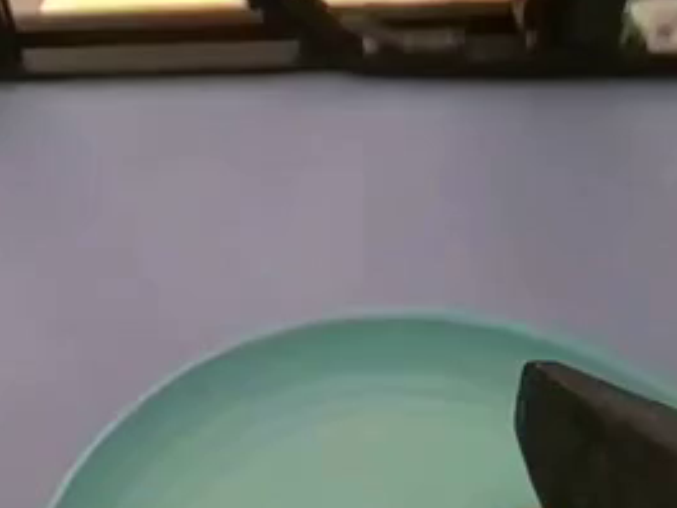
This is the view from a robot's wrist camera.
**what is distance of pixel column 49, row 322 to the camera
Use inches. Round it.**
It's roughly 14 in from the lens.

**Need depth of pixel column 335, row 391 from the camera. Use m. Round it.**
0.32 m.

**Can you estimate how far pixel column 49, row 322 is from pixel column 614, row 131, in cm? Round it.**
Somewhere around 31 cm.

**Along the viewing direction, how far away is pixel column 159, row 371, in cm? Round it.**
Roughly 35 cm.

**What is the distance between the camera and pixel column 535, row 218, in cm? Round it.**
42 cm.

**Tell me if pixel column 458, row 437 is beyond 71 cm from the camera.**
No.

